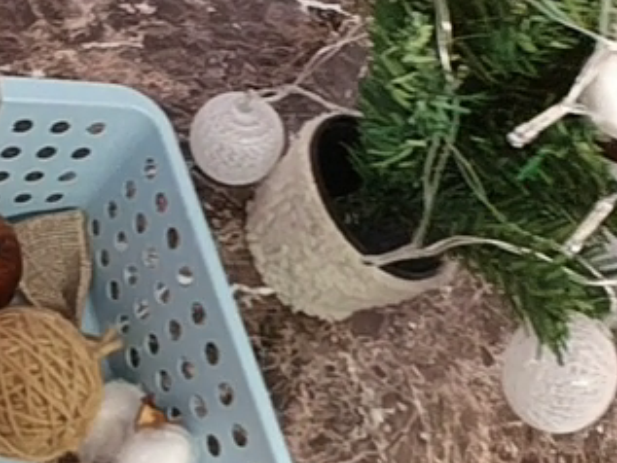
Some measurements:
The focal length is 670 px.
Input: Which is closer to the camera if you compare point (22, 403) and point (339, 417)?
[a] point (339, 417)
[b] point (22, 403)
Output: b
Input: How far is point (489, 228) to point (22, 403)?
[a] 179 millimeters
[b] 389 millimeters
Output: a
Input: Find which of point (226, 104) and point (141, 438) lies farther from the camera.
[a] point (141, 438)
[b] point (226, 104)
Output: b
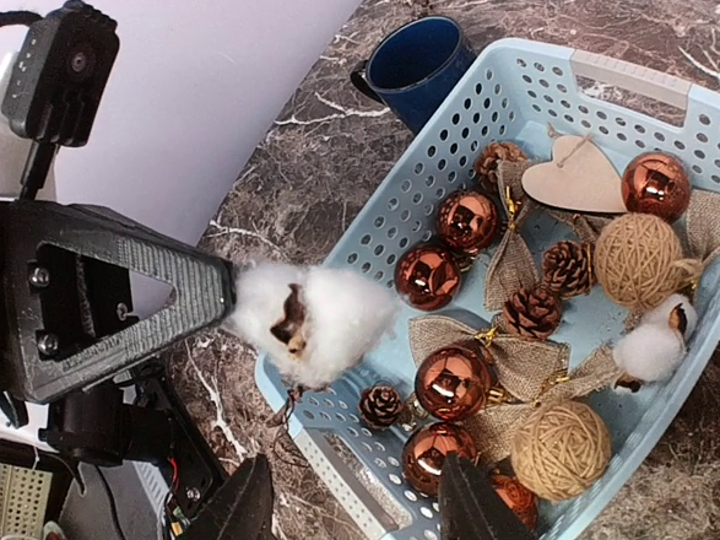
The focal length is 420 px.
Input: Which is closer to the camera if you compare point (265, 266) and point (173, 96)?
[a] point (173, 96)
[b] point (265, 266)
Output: b
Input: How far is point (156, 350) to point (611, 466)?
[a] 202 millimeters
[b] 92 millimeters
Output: a
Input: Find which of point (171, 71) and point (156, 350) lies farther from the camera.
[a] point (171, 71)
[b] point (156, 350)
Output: a
